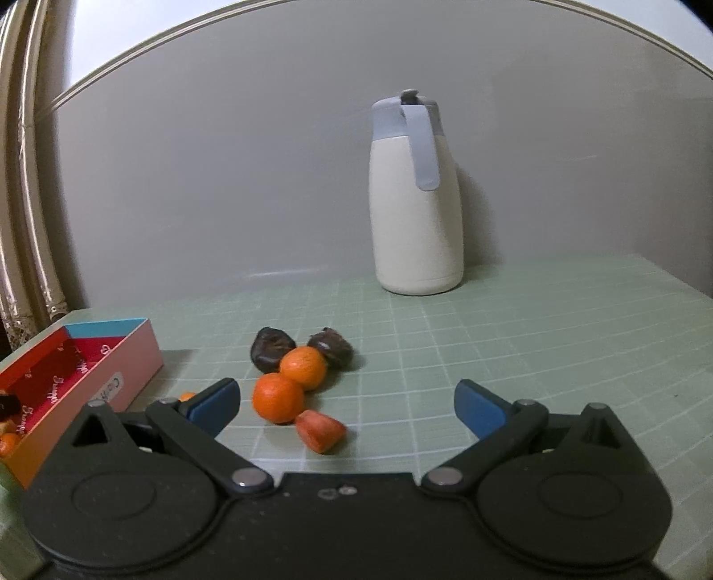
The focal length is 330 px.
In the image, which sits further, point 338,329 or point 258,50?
point 258,50

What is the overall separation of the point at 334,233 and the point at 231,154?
23.0 centimetres

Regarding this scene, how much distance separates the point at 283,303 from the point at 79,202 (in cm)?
57.9

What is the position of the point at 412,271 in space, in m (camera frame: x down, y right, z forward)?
(-0.041, 0.085, 0.424)

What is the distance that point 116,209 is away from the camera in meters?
0.557

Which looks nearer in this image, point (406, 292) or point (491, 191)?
point (406, 292)

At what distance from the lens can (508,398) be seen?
225 mm

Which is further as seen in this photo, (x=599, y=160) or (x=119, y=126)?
(x=119, y=126)

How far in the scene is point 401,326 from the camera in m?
0.363

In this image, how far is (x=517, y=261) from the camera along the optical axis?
51.9 centimetres

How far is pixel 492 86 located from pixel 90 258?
0.896 meters

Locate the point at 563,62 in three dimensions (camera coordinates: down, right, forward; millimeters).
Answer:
(-442, 397, 389)

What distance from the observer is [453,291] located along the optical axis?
0.436 meters

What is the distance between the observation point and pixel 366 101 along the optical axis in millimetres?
463

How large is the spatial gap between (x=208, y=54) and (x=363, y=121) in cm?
32.6

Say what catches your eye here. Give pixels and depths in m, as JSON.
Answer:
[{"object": "grey-blue lid", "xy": [389, 121], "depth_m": 0.370}, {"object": "green gridded mat", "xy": [535, 348], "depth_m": 0.279}]

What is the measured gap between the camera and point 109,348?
13.07 inches

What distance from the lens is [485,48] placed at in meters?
0.406
